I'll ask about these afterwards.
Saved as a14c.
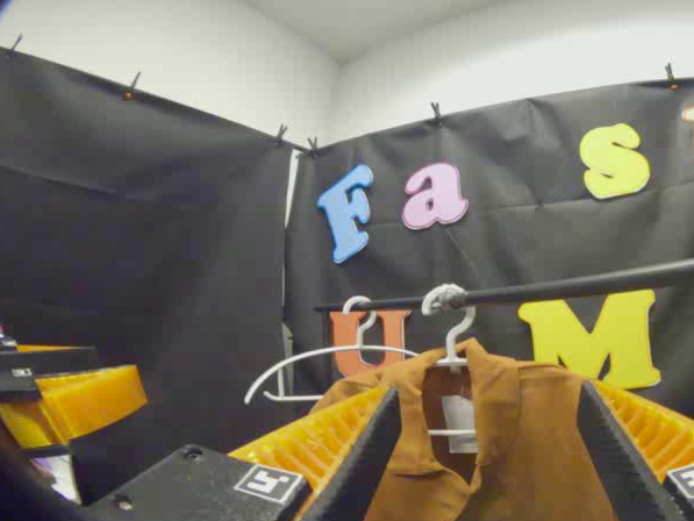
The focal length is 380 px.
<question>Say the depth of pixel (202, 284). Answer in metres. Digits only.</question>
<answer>1.109</answer>
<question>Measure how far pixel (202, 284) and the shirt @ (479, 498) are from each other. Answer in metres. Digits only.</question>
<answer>1.008</answer>
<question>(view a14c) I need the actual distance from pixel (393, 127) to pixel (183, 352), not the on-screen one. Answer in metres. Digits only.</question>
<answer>1.097</answer>
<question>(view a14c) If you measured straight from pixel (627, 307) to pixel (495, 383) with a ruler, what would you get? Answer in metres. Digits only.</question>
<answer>0.628</answer>
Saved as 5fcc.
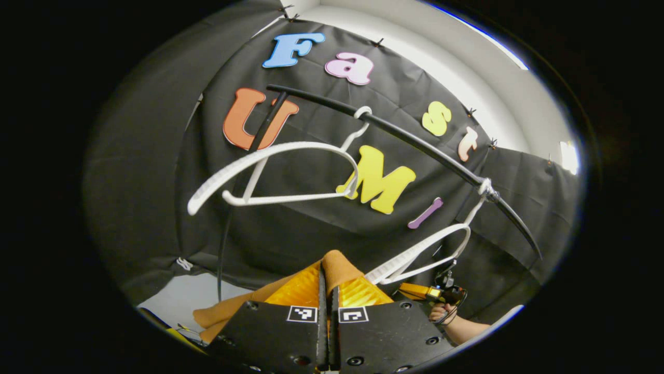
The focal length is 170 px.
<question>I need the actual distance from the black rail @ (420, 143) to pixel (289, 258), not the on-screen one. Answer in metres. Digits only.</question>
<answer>0.885</answer>
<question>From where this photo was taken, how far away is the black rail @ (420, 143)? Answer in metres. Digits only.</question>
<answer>0.189</answer>
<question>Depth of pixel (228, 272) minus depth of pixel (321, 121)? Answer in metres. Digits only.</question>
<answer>0.267</answer>
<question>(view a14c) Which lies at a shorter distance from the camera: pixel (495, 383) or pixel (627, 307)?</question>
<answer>pixel (495, 383)</answer>
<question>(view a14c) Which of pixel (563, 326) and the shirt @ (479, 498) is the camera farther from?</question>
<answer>pixel (563, 326)</answer>
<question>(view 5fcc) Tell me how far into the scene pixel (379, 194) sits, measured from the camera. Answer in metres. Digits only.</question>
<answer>0.745</answer>
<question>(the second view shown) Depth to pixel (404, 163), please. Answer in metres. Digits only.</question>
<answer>0.707</answer>
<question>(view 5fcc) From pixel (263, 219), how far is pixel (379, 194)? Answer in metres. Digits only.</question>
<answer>0.559</answer>
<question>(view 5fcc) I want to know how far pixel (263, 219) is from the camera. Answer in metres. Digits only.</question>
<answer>0.730</answer>
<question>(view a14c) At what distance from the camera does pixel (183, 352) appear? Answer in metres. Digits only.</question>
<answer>1.066</answer>
